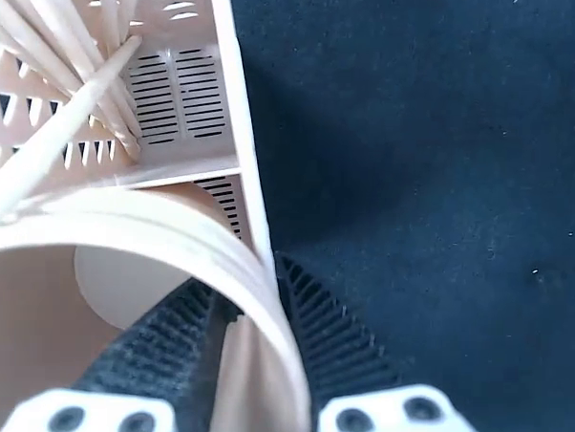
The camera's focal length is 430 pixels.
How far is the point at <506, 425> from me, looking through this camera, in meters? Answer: 0.29 meters
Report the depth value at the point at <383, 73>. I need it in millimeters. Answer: 230 millimeters
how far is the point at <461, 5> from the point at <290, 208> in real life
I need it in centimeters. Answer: 14 centimeters
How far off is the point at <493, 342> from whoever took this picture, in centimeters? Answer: 27 centimeters
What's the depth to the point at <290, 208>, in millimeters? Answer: 251 millimeters
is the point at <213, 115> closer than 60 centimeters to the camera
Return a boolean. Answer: true
